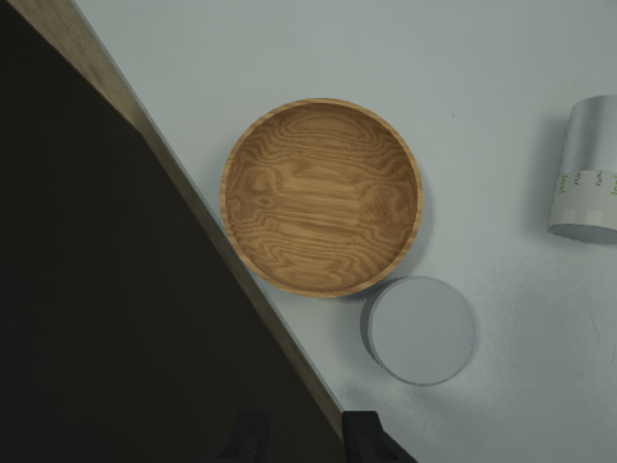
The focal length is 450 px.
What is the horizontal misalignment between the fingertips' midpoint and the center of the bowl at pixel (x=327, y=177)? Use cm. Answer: About 7.5 cm
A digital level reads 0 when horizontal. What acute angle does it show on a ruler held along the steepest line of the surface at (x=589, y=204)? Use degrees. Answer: About 37°
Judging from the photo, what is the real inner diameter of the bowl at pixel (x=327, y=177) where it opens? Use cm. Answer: About 8.1 cm
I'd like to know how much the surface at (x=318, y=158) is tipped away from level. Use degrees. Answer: About 35°
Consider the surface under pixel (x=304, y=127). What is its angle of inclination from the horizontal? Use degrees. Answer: About 57°
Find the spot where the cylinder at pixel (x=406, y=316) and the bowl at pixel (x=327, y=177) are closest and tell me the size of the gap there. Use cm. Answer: About 0.6 cm
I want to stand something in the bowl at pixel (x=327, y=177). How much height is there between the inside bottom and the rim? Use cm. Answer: About 3.0 cm
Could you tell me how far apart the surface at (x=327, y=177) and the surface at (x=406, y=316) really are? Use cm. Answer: About 7.6 cm
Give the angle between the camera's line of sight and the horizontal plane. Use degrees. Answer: About 83°
